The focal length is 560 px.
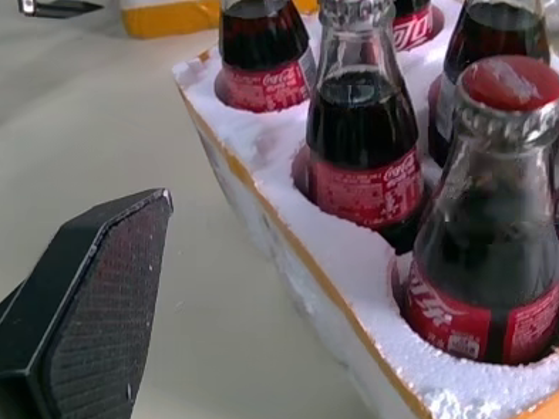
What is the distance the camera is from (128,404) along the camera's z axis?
78mm

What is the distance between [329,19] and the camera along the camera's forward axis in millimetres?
202

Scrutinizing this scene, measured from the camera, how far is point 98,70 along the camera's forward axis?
53.5 cm

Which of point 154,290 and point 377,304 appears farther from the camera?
point 377,304

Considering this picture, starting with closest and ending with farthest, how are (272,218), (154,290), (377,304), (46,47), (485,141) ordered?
(154,290) → (485,141) → (377,304) → (272,218) → (46,47)

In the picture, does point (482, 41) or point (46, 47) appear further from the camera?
point (46, 47)

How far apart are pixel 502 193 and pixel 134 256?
0.115 metres

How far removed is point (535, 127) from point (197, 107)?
19.7cm

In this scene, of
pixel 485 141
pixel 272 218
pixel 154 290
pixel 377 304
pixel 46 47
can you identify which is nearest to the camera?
pixel 154 290

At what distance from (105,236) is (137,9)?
0.507 meters

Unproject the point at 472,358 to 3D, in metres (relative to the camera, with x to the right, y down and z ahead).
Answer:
(0.065, 0.050, 0.193)

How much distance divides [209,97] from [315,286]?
0.128 meters

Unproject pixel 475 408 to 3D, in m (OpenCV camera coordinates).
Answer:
(0.058, 0.059, 0.169)

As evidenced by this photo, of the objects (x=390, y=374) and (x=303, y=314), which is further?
(x=303, y=314)

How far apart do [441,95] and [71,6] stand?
19.61 inches

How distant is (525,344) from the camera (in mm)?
187

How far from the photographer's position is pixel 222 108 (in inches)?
11.82

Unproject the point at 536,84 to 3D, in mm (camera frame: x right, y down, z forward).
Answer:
(69, -34, 148)

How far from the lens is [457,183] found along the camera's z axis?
167 millimetres

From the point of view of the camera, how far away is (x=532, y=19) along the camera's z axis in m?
0.238

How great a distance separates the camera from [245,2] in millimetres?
272

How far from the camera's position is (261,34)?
0.278 metres
